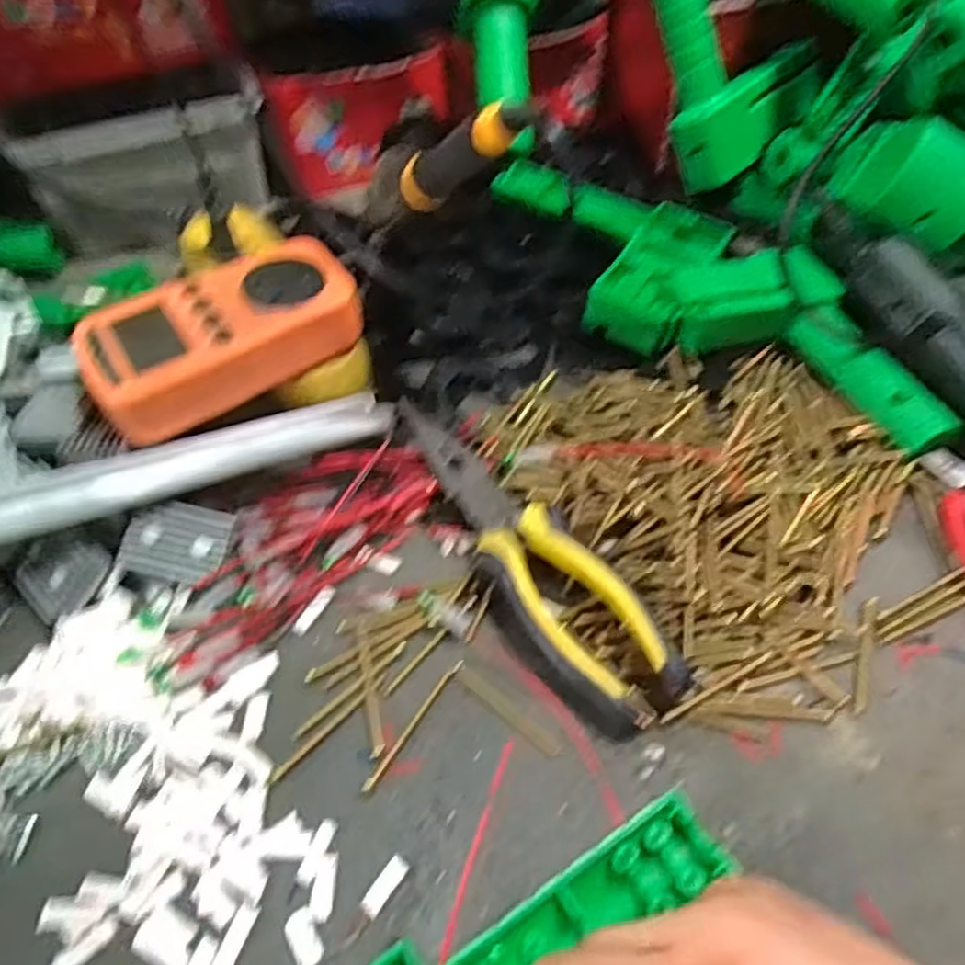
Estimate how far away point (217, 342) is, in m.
0.341
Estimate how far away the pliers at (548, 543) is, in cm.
32.0
